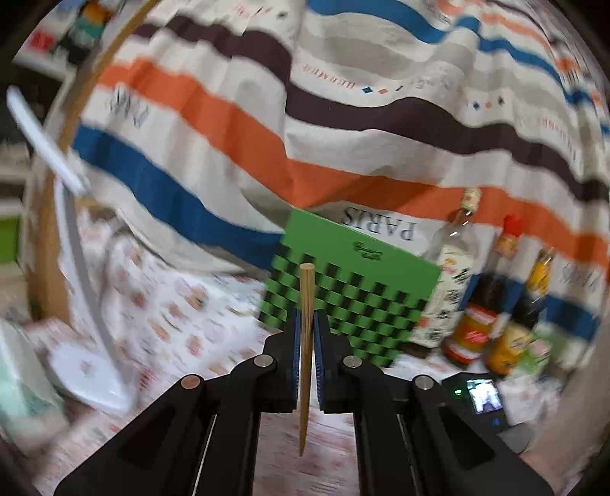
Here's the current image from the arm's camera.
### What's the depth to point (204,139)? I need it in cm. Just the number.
27.2

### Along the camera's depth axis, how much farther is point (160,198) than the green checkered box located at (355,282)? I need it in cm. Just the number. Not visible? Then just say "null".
3.7

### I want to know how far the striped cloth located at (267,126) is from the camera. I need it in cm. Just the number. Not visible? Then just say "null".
26.7

